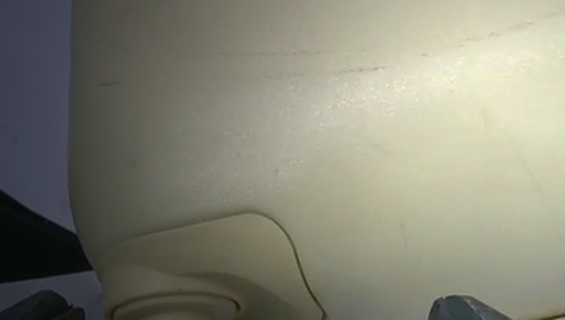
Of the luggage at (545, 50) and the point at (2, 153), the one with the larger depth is the point at (2, 153).
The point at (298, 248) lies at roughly 195 millimeters from the camera.
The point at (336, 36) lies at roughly 203 millimeters from the camera.
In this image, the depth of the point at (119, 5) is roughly 240 millimeters.
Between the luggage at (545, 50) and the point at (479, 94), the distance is 21 millimeters.
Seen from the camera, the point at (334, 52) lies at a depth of 200 millimeters.
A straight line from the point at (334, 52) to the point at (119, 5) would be 85 millimeters long.
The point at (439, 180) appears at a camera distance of 190 millimeters.
